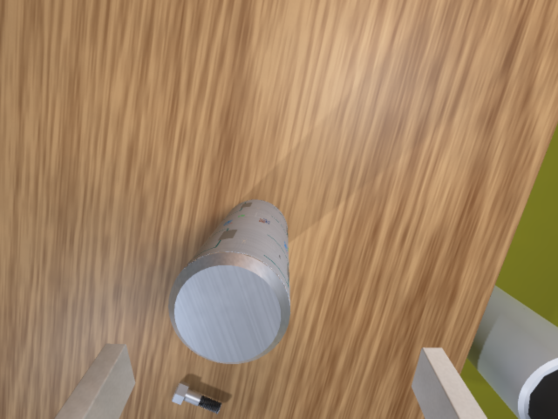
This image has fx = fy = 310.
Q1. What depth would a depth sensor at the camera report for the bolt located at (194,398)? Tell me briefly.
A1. The z-distance from the camera to the bolt located at (194,398) is 28.4 centimetres.

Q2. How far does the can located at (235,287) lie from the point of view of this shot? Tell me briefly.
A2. Measured from the camera, the can located at (235,287) is 12.8 centimetres away.

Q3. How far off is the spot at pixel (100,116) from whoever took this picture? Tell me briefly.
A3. The distance between the lens and the spot at pixel (100,116) is 24.5 centimetres.

